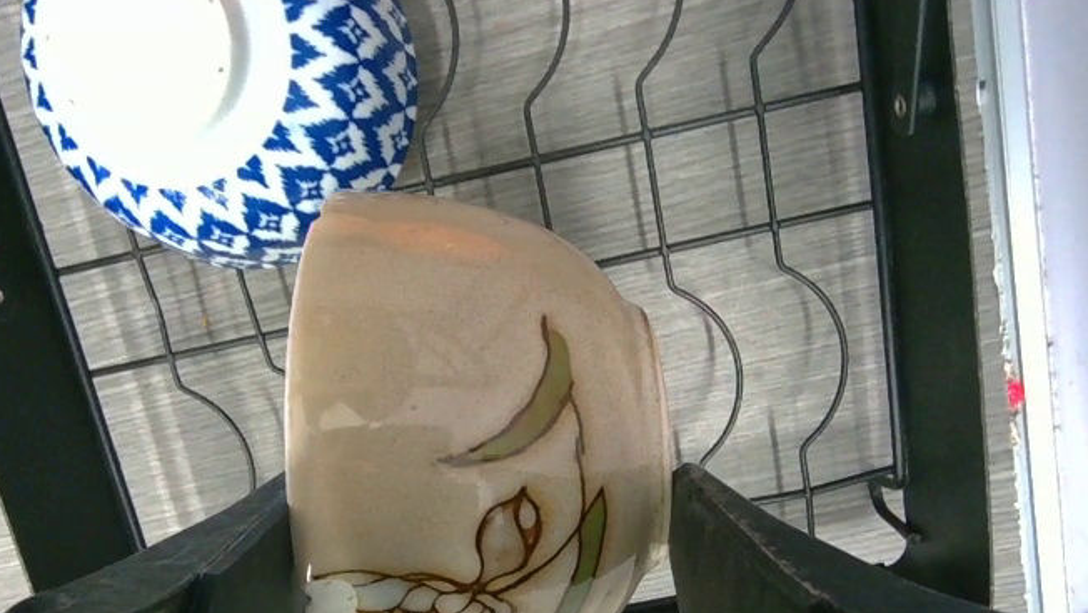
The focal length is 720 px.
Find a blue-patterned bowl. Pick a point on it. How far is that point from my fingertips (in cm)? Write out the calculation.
Where the fingertips would meet: pixel (503, 476), depth ≈ 14.9 cm
Blue-patterned bowl: pixel (224, 87), depth ≈ 17.7 cm
Ahead = object depth - fingertip depth = 17.7 - 14.9 = 2.8 cm
Right of the fingertips ≈ -7.0 cm
Down from the fingertips ≈ -9.2 cm
Distance = √(ahead² + right² + down²) = √(2.8² + (-7.0)² + (-9.2)²) = 11.9 cm
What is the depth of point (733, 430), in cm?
26.7
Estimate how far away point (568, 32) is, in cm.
24.1
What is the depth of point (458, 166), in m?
0.254
